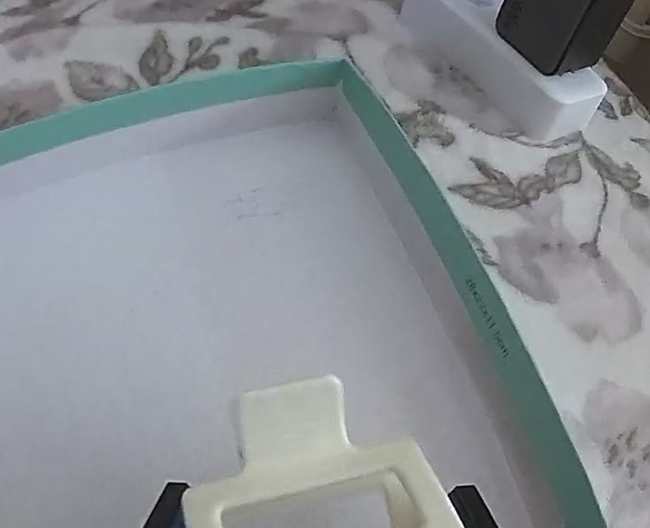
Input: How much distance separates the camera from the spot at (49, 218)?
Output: 18.2 centimeters
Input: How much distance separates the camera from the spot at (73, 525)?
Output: 12.7 centimeters
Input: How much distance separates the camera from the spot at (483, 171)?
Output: 22.6 centimeters
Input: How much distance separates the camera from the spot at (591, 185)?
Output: 23.4 centimeters
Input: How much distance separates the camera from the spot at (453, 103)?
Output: 24.9 centimeters
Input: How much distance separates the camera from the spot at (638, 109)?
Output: 28.4 centimeters
